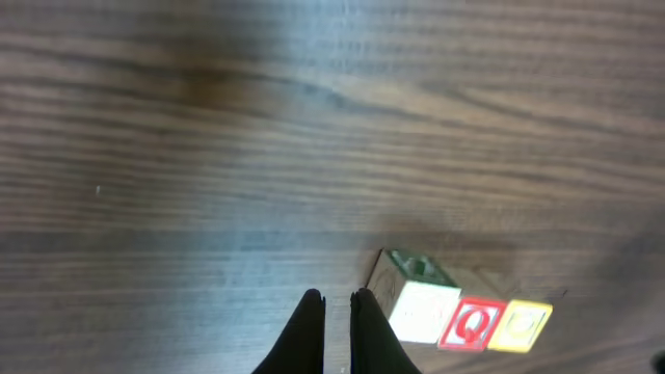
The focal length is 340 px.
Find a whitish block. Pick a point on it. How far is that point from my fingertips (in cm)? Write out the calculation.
Where the fingertips would meet: at (330, 307), depth ≈ 9.5 cm
Whitish block: at (417, 292), depth ≈ 14.9 cm
Ahead = object depth - fingertip depth = 14.9 - 9.5 = 5.4 cm
Right of the fingertips ≈ 3.8 cm
Down from the fingertips ≈ 1.3 cm
Straight-line distance = √(ahead² + right² + down²) = √(5.4² + 3.8² + 1.3²) = 6.7 cm
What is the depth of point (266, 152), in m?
0.14
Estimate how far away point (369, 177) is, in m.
0.16
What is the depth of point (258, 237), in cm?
15.5
